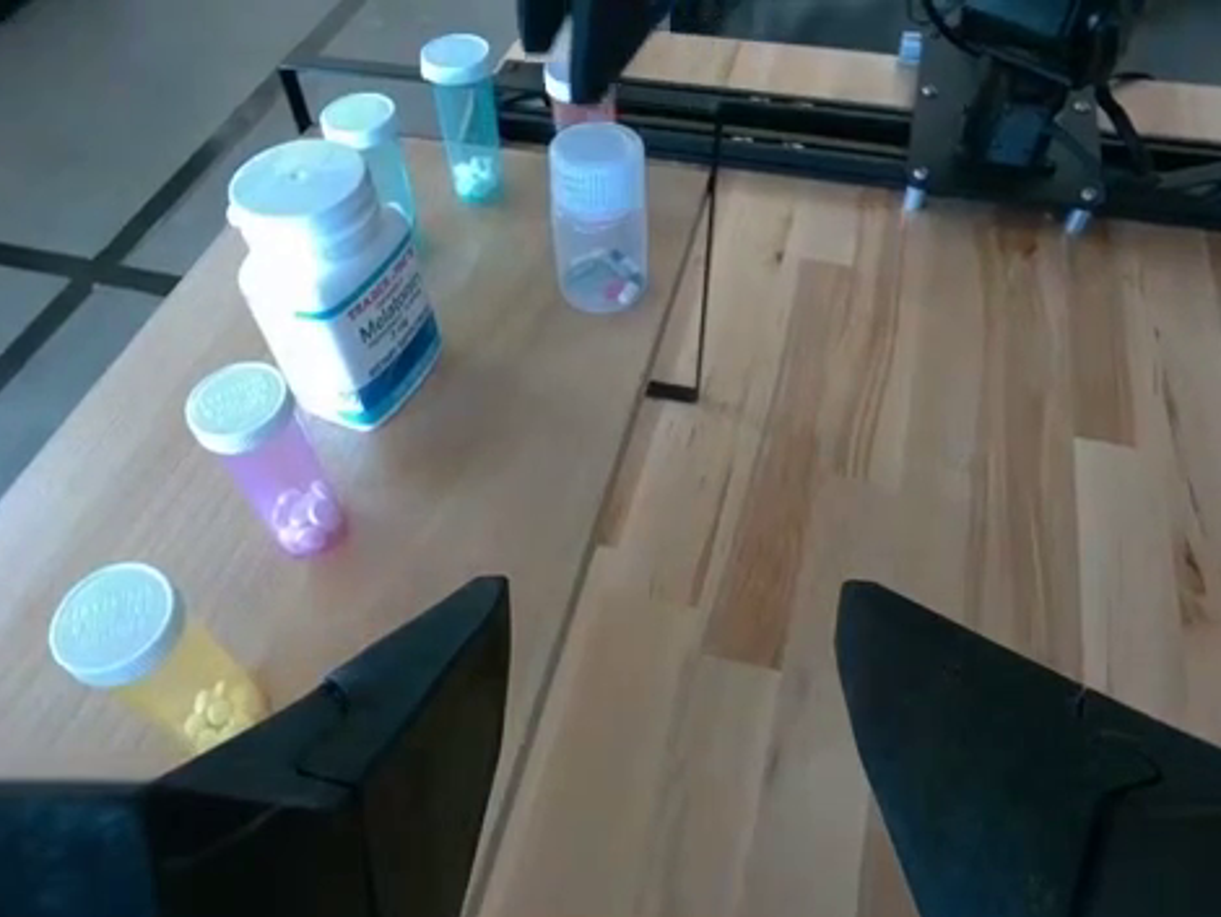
Question: Which direction should a lid resting on the ribbed white cap @ (x=598, y=193) be shifted in the image to cover the pink bottle @ (x=240, y=403) instead, right or left?
Answer: Left.

Question: Suppose the wrist-camera picture is spun 180 degrees. Of the yellow bottle @ (x=125, y=640) or the pink bottle @ (x=240, y=403), which ends up closer to the image's bottom?
Answer: The pink bottle.

Question: If the camera's far clipping plane were pulled steadily inward, which of the yellow bottle @ (x=125, y=640) or the ribbed white cap @ (x=598, y=193) would get clipped first?
Answer: The ribbed white cap.

Question: Would a small pan to the right move the yellow bottle @ (x=125, y=640) closer to the edge of the picture?
Answer: Yes.

Question: If the pink bottle @ (x=240, y=403) swapped spots with whatever lies at the centre of the frame, would the centre item head left or right?
Answer: Left.

Question: Which direction should the yellow bottle @ (x=125, y=640) be pushed, away from the camera or toward the camera, so it ends up the same distance from the lens as the ribbed white cap @ (x=598, y=193)?
Answer: Away from the camera.

